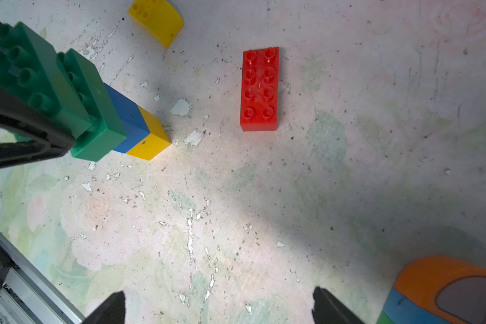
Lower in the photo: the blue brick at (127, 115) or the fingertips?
In the photo, the fingertips appear lower than the blue brick at (127, 115).
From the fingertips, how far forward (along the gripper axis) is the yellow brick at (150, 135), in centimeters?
12.1 centimeters ahead.
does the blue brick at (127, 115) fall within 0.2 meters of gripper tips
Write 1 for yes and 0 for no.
1
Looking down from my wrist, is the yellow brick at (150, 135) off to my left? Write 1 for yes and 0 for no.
1
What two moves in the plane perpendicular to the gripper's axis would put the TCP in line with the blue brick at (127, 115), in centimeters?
It's 6.9 centimeters left and 5.8 centimeters up.
